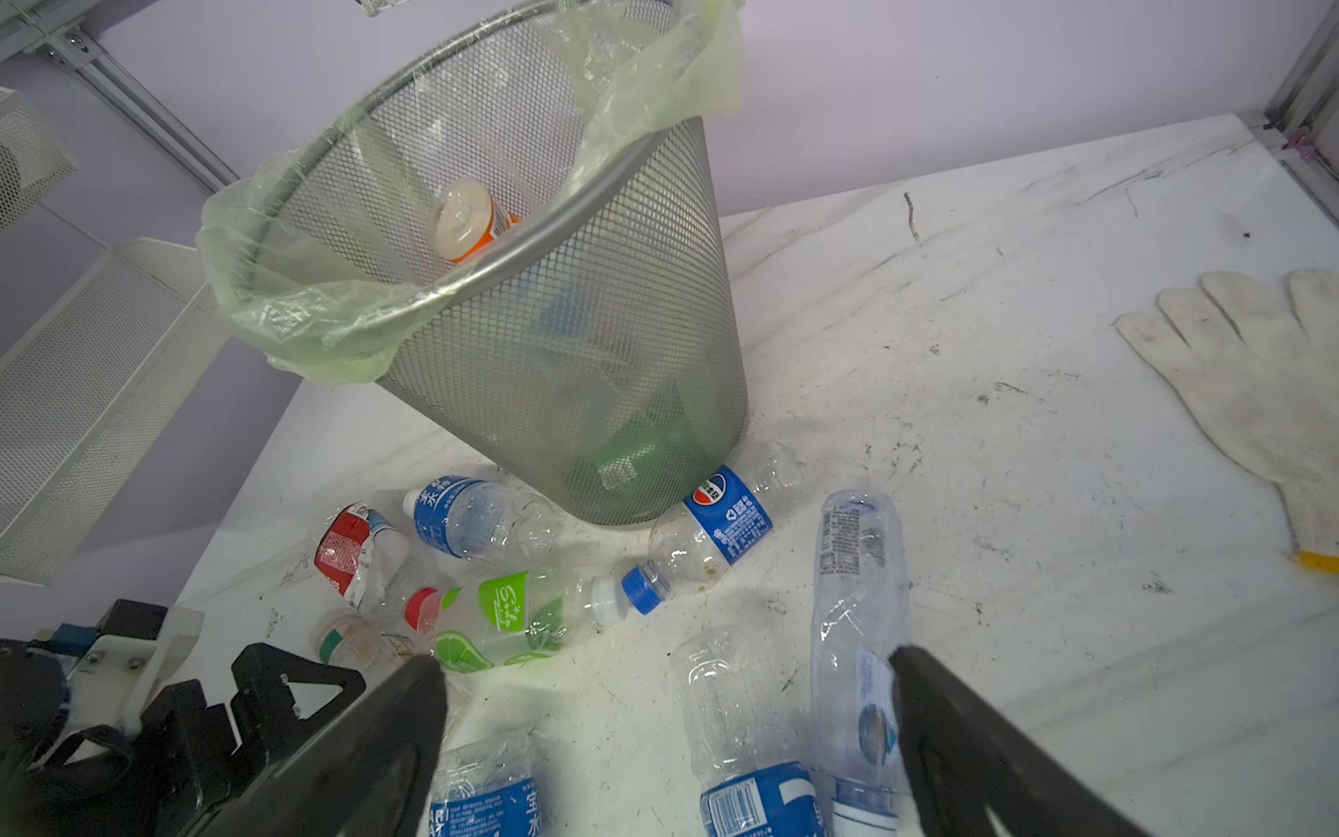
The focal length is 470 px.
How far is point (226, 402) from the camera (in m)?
0.626
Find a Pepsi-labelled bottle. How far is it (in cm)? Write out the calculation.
Location: (724, 522)
Edges: (685, 500), (740, 556)
Apparent size = √((740 - 685)² + (556 - 500)²) = 78 px
True size ≈ 5.3 cm
Distance from the camera = focal length × true size / apparent size = 470 × 5.3 / 78 = 31.9 cm
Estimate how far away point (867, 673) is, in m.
0.281
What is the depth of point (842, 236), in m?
0.504
